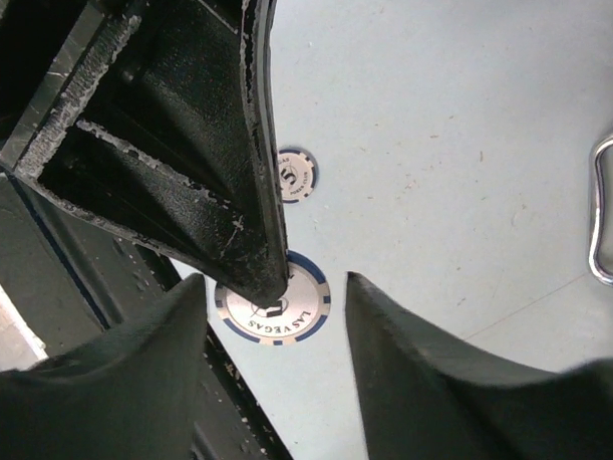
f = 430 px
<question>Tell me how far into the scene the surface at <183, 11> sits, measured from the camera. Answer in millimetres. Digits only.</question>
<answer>92</answer>
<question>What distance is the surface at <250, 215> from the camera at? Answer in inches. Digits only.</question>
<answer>4.8</answer>
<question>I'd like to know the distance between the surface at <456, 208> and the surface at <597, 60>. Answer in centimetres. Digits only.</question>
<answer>13.5</answer>
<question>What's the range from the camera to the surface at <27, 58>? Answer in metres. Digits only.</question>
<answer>0.086</answer>
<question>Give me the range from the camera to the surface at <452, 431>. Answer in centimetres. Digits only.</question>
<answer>6.7</answer>
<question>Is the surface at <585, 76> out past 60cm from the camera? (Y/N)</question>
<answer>N.</answer>
